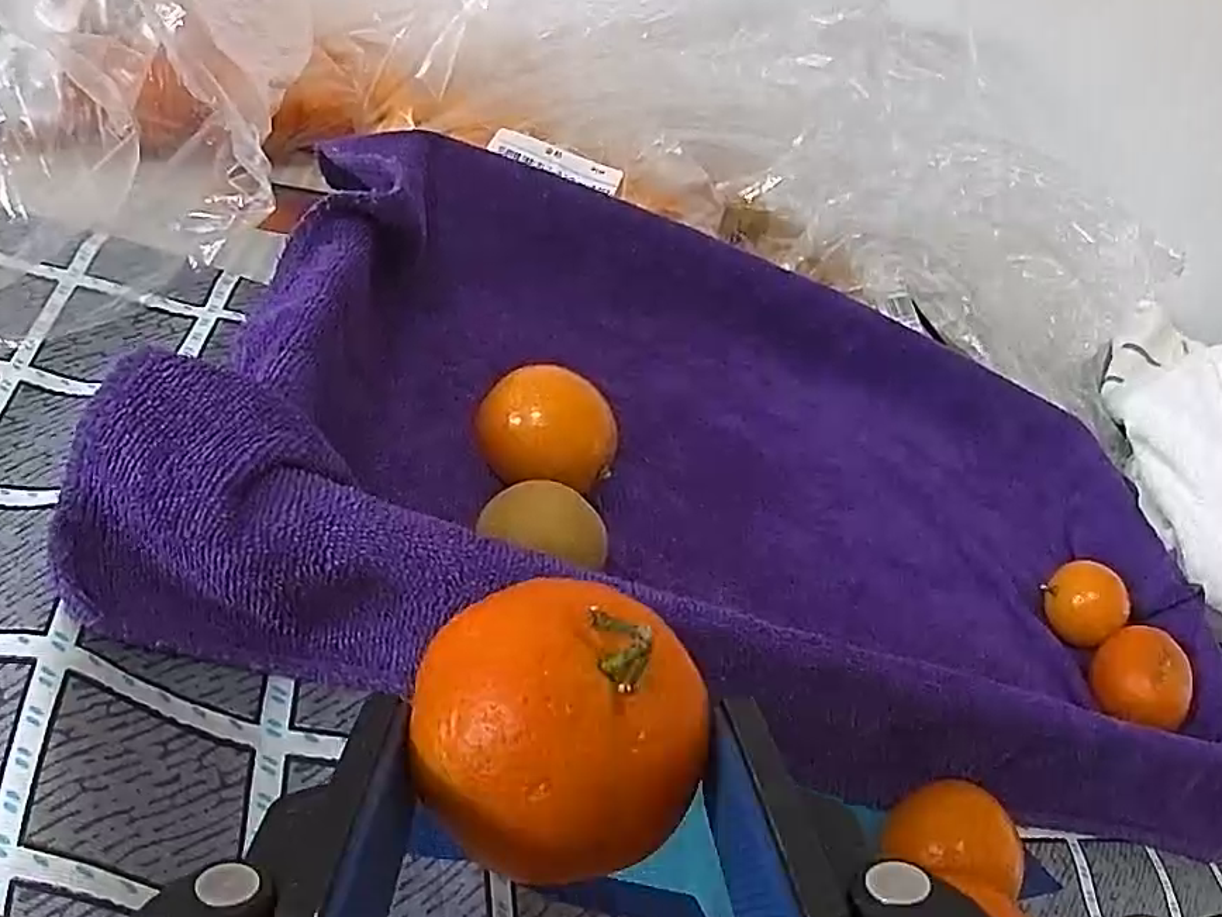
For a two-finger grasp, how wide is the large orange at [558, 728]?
roughly 3.7 cm
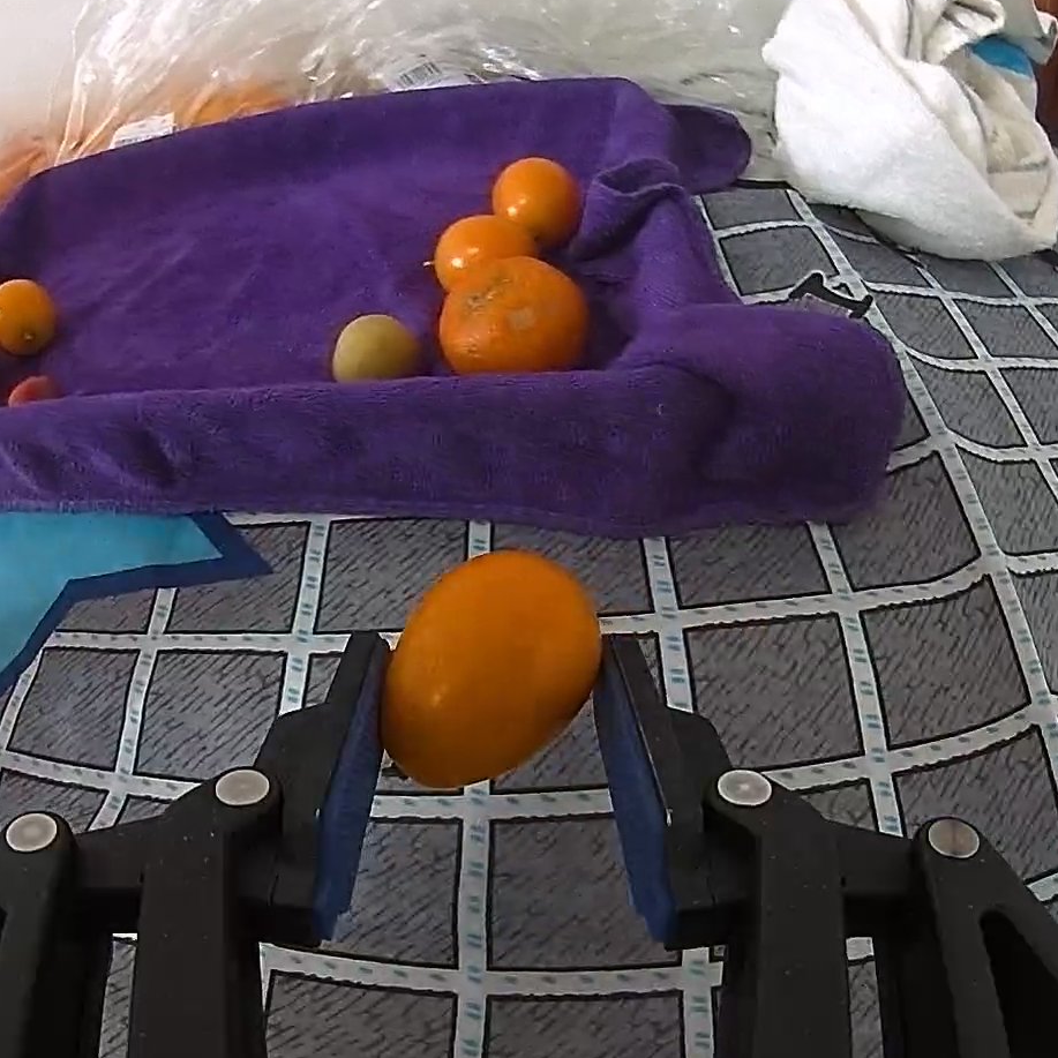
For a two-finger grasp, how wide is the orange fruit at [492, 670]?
roughly 4.1 cm
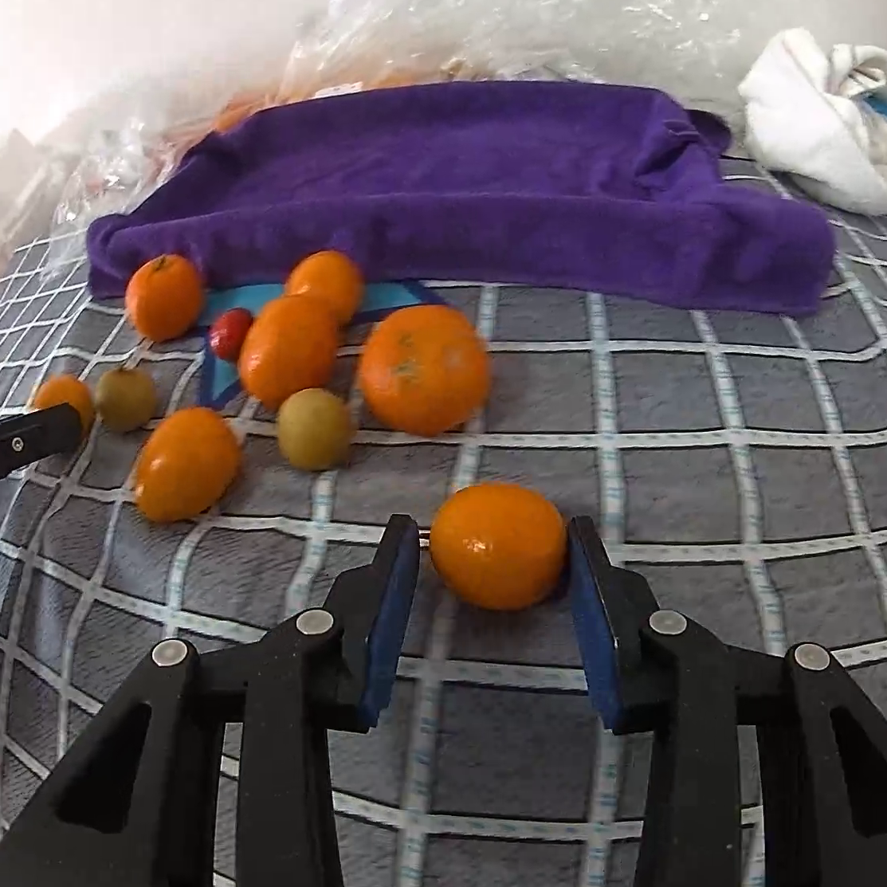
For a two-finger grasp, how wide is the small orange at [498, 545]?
roughly 3.1 cm
